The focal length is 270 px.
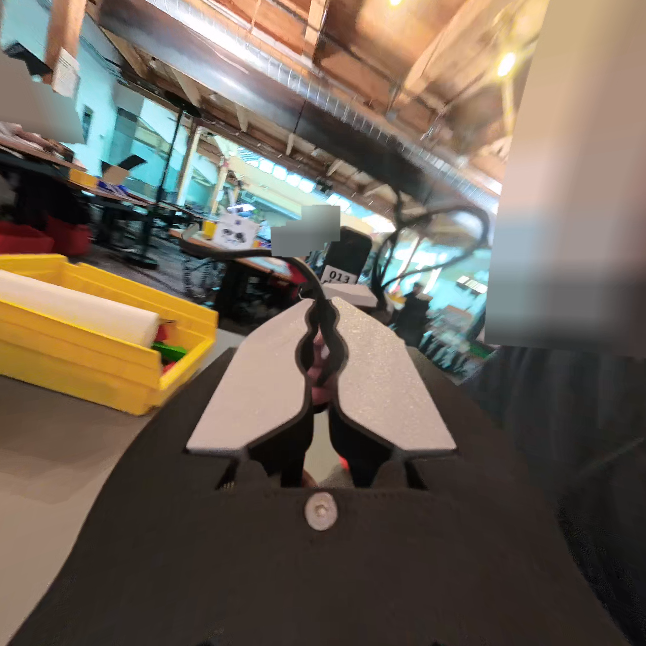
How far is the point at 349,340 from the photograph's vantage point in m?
0.097

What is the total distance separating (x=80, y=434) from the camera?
29.8cm

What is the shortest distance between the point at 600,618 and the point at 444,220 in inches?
218.01

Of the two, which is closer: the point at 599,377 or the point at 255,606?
the point at 255,606

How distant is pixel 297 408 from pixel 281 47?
4.413 meters

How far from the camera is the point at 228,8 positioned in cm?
316.4

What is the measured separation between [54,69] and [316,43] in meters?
2.911

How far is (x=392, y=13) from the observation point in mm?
2730

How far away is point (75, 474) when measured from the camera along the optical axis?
0.259m

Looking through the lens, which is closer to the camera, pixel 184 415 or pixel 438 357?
pixel 184 415

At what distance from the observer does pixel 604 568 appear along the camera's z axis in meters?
0.194

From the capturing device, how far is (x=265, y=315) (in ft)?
11.460

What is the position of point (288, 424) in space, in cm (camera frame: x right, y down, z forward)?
(-0.9, 2.5, 6.8)

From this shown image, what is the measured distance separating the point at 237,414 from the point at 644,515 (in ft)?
0.985

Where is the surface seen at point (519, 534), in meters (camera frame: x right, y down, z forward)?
(0.036, 0.038, 0.049)

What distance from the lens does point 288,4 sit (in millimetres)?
3095

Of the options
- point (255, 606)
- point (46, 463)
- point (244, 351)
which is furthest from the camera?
point (46, 463)
